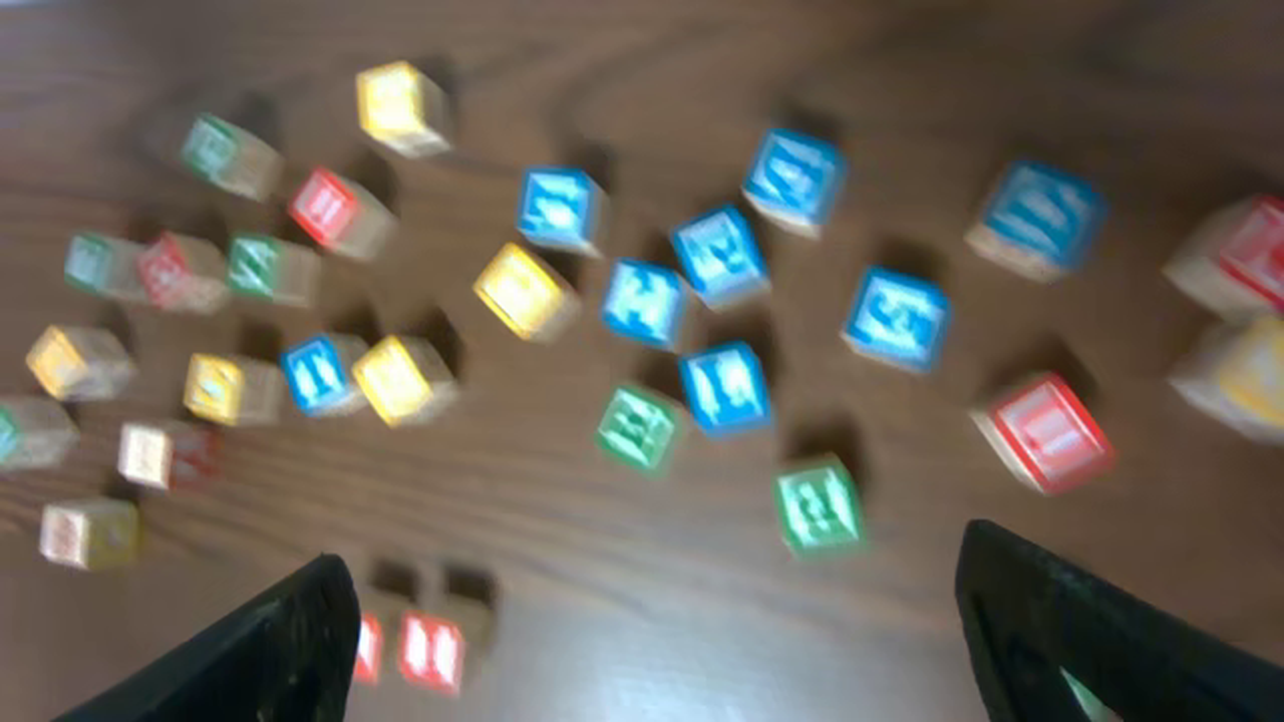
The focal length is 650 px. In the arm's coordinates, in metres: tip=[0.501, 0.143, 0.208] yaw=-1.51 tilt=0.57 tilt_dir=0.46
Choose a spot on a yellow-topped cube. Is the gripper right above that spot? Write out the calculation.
Yellow-topped cube: pixel (518, 287)
Where the gripper would land: (751, 474)
Offset right in the image: about -0.102 m
Offset up in the image: about 0.085 m
Image right, in the arm's axes = (cos(yaw), sin(yaw)) = (cos(-1.51), sin(-1.51)) = (0.061, -0.998)
Image up, in the arm's axes = (-sin(yaw), cos(yaw)) = (0.998, 0.061)
Move = offset right * image right + offset up * image up = -0.102 * (0.061, -0.998) + 0.085 * (0.998, 0.061) = (0.079, 0.107) m
Goal = tip + move = (0.501, 0.143) + (0.079, 0.107) = (0.580, 0.250) m
Distance to move = sqrt(0.079^2 + 0.107^2) = 0.133 m
Lined up (within 0.02 m)? 0.133 >= 0.02, so no
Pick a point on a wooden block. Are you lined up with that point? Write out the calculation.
Wooden block: pixel (77, 359)
Where the gripper would land: (751, 474)
Offset right in the image: about -0.374 m
Offset up in the image: about 0.057 m
Image right, in the arm's axes = (cos(yaw), sin(yaw)) = (cos(-1.51), sin(-1.51)) = (0.061, -0.998)
Image up, in the arm's axes = (-sin(yaw), cos(yaw)) = (0.998, 0.061)
Move = offset right * image right + offset up * image up = -0.374 * (0.061, -0.998) + 0.057 * (0.998, 0.061) = (0.034, 0.377) m
Goal = tip + move = (0.501, 0.143) + (0.034, 0.377) = (0.535, 0.520) m
Distance to move = sqrt(0.034^2 + 0.377^2) = 0.379 m
Lined up (within 0.02 m)? 0.379 >= 0.02, so no
